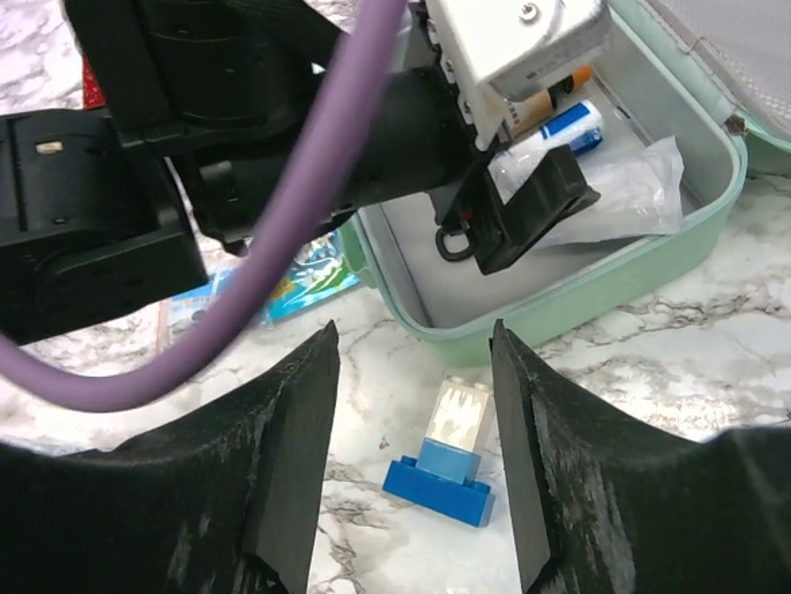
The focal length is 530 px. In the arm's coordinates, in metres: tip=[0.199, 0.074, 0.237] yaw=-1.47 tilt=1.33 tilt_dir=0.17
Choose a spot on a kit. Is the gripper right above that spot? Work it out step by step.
Kit: pixel (748, 74)
Going straight down, the gripper lands at: (521, 446)
Gap right in the picture: about 0.162 m
Gap up in the picture: about 0.188 m
Picture right, in the arm's axes = (cos(yaw), sin(yaw)) = (cos(-1.47), sin(-1.47)) = (0.101, -0.995)
Picture up, in the arm's axes = (-sin(yaw), cos(yaw)) = (0.995, 0.101)
Move = gap right * picture right + gap up * picture up = 0.162 * (0.101, -0.995) + 0.188 * (0.995, 0.101) = (0.203, -0.142) m
New position = tip + move = (0.199, 0.074) + (0.203, -0.142) = (0.402, -0.068) m
Distance to move = sqrt(0.203^2 + (-0.142)^2) = 0.248 m
Lined up (within 0.02 m)? 0.248 >= 0.02, so no
